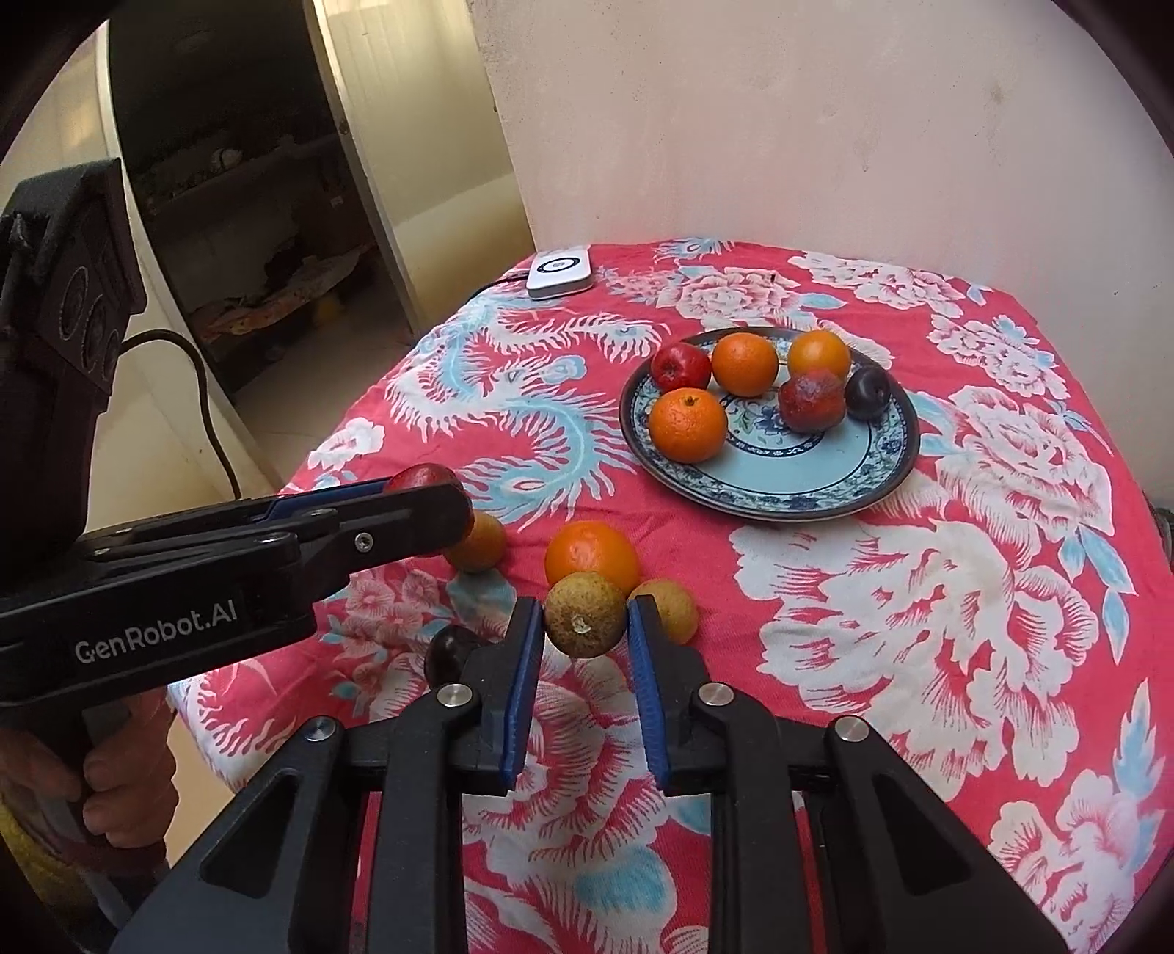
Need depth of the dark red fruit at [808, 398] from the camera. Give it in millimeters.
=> Close to 179 mm.
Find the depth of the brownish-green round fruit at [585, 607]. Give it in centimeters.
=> The brownish-green round fruit at [585, 607] sits about 11.4 cm away.
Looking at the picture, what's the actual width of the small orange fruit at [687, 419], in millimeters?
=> Probably around 33 mm.
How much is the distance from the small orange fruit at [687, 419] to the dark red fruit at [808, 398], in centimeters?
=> roughly 5.8 cm
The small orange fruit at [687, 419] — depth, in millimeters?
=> 180 mm, roughly.
